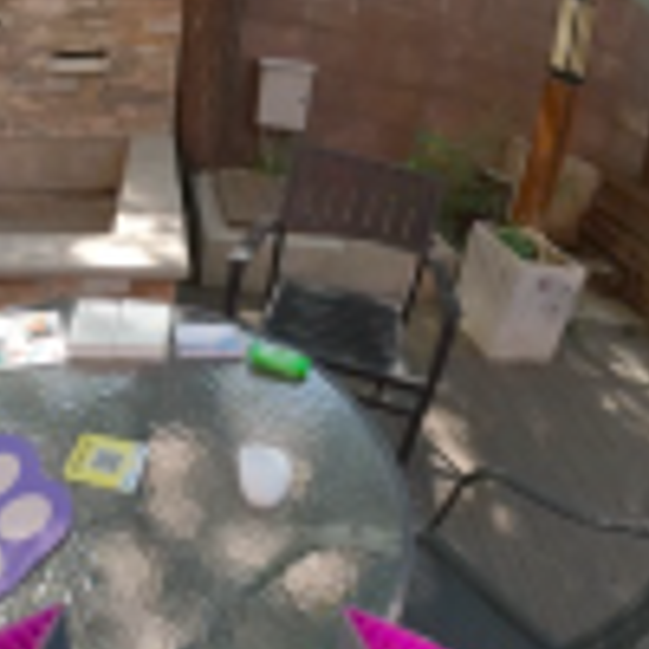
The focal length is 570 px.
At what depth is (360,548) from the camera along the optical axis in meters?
0.614

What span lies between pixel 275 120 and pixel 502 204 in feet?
5.333

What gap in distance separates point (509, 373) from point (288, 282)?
1259 millimetres

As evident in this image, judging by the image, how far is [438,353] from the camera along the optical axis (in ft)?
4.647

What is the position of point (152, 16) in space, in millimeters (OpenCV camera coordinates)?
(-856, -1790, 2777)

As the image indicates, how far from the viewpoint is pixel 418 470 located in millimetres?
1858

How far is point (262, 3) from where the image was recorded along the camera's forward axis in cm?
310.5

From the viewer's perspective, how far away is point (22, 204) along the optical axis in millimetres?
2914

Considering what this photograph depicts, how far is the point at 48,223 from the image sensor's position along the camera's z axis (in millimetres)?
2741

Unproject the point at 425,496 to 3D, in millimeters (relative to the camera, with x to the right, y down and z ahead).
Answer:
(339, 536, 1758)

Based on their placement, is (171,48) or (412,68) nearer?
(171,48)

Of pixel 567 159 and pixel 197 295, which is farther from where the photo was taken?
pixel 567 159

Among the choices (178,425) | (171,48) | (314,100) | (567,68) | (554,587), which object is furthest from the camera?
(314,100)

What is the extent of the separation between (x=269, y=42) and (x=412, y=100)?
104.6 cm

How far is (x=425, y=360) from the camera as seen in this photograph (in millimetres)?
2469

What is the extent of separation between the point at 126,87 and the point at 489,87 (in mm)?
2481

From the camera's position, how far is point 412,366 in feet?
7.855
